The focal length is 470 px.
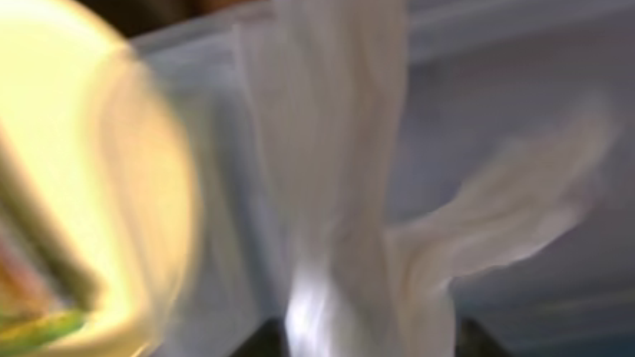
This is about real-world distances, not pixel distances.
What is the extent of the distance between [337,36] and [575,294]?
5.92 inches

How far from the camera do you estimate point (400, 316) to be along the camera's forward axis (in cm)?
19.9

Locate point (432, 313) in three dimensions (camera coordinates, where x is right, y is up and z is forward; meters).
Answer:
(0.051, -0.059, 0.199)

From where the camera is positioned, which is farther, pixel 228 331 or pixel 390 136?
pixel 228 331

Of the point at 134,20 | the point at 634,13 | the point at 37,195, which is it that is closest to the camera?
the point at 634,13

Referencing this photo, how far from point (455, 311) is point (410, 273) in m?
0.027

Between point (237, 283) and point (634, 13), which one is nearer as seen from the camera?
point (634, 13)

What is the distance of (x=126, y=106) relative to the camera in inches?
8.18

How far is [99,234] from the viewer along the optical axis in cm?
22.8

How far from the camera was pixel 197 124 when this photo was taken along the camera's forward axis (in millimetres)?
207

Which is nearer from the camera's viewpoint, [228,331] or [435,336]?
[435,336]

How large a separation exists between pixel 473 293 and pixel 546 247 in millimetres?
37

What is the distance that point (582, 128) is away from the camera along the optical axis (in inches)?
7.08

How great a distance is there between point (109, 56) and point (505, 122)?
16.3cm

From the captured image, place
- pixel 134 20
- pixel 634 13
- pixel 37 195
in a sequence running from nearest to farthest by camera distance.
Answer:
pixel 634 13, pixel 134 20, pixel 37 195

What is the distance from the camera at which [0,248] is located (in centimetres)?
22.8

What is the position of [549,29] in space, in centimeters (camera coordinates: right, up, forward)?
(9.2, 5.9, 17.7)

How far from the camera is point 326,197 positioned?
0.662 feet

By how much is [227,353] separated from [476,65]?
175mm

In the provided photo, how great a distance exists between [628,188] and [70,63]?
0.240m

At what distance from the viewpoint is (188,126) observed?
207 mm

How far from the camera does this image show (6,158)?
9.00 inches

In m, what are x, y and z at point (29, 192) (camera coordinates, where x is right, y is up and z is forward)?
(-0.133, -0.007, 0.230)
